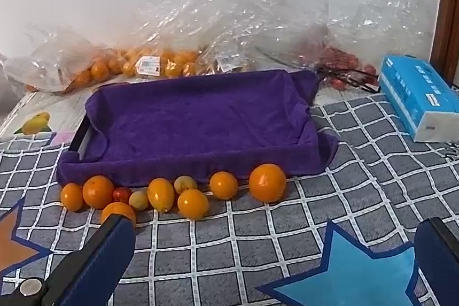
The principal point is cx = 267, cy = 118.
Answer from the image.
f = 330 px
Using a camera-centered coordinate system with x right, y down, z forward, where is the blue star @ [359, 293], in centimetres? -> (7.7, 15.4, 26.4)
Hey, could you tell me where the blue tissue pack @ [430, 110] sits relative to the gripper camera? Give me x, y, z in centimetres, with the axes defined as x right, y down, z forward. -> (20.6, -1.8, 40.3)
